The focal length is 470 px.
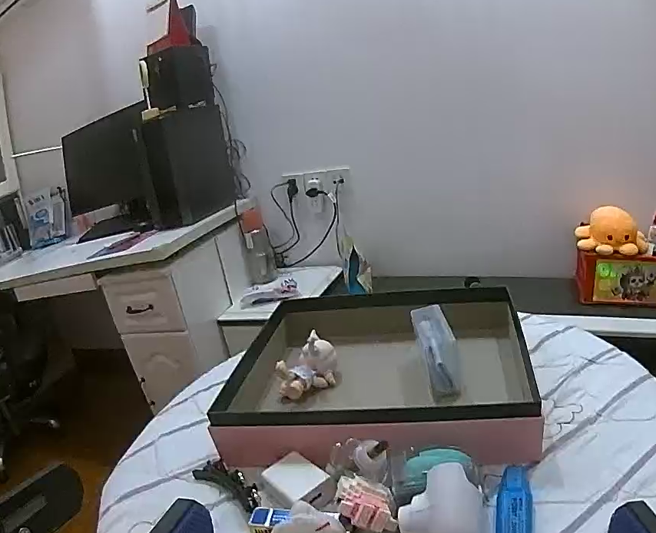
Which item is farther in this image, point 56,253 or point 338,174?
point 56,253

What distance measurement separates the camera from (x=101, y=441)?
66.18 inches

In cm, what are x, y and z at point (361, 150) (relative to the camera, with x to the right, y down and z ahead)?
(9.9, -38.3, 153.2)

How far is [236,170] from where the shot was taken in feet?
5.592

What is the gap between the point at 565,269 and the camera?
1.409 m

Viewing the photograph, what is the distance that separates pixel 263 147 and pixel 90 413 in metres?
1.380

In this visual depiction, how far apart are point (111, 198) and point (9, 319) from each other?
2.448 feet

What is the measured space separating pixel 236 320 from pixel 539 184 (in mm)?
1026

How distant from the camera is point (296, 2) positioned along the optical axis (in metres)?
1.427

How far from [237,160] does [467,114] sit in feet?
2.657

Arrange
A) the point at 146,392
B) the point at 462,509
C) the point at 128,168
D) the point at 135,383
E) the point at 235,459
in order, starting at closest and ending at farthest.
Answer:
the point at 462,509
the point at 235,459
the point at 146,392
the point at 128,168
the point at 135,383

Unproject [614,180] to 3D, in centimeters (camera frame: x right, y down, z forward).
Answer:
(86.2, -31.3, 126.7)

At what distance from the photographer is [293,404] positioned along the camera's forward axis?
0.466 meters

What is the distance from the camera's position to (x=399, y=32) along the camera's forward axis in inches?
53.52

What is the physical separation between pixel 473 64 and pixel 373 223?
621mm

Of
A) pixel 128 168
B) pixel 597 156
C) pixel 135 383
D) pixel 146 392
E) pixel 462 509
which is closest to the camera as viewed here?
pixel 462 509

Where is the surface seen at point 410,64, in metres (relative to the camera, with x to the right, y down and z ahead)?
(0.229, -0.647, 1.384)

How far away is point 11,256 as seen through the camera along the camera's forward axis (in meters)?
2.038

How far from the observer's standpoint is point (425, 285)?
1.501 metres

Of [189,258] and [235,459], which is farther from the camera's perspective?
[189,258]

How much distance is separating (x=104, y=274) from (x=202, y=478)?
45.23 inches

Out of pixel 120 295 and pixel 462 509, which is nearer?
pixel 462 509

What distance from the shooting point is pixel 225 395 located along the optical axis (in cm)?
42.2
